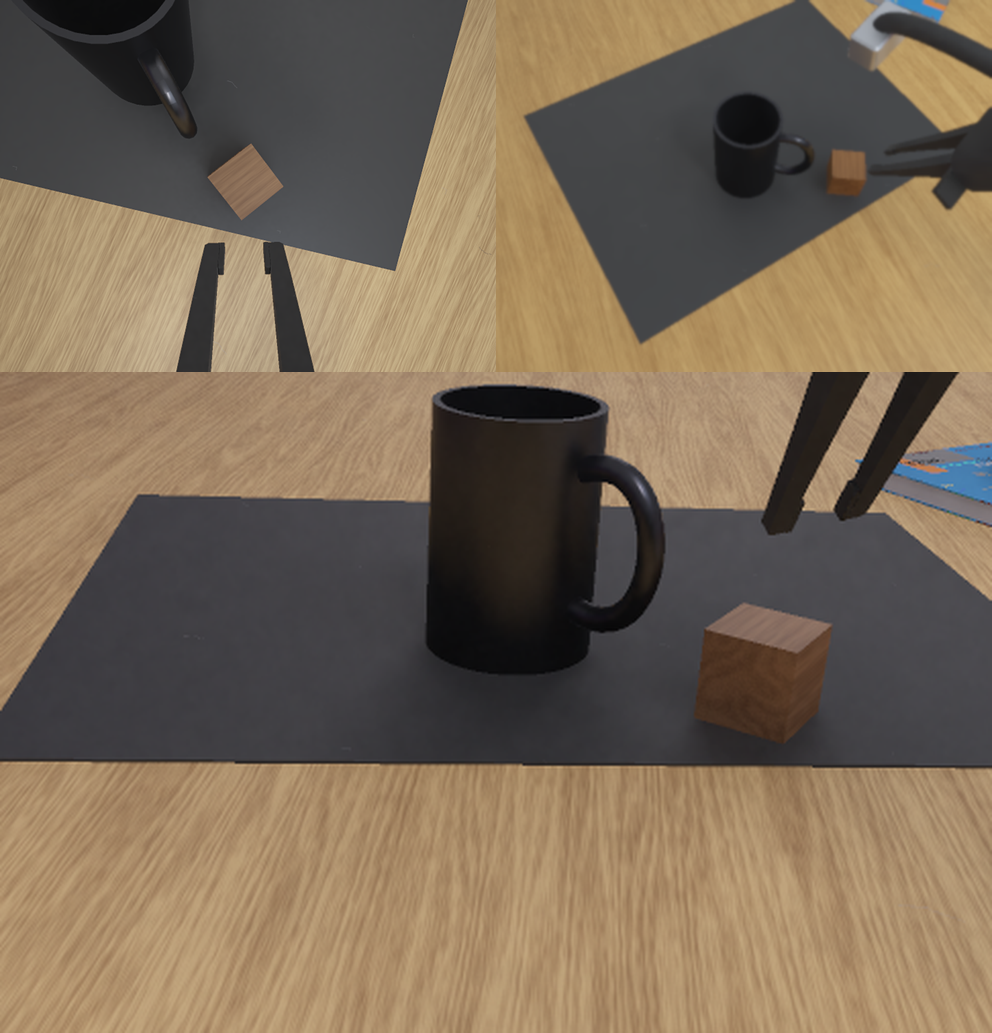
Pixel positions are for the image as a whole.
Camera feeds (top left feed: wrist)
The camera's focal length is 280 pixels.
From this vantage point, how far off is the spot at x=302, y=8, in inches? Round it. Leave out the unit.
8
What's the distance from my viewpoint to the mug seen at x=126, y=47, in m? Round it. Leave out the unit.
0.11
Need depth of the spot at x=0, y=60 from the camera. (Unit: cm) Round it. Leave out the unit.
19
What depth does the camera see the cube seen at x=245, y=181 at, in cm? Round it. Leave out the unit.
18
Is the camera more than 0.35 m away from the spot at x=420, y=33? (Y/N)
N
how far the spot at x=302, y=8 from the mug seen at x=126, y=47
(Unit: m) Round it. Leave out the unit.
0.16
